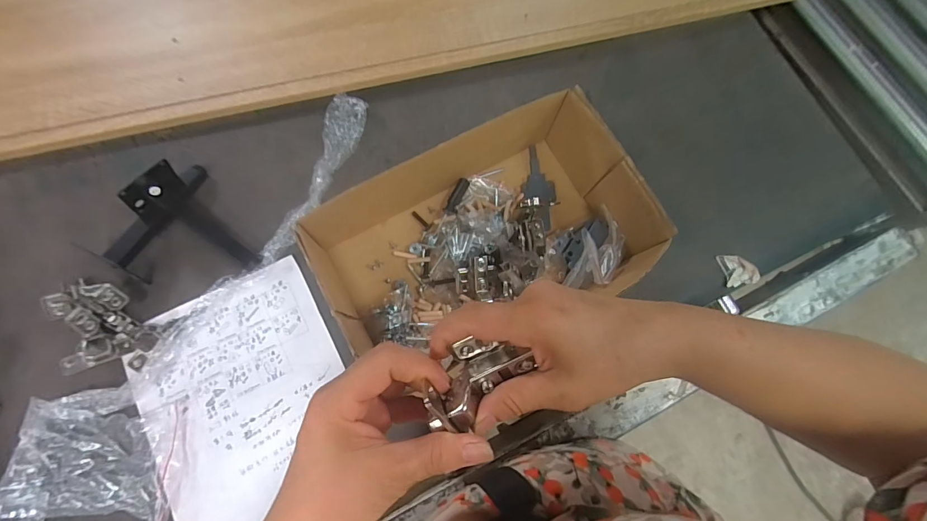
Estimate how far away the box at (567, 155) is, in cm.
44.6
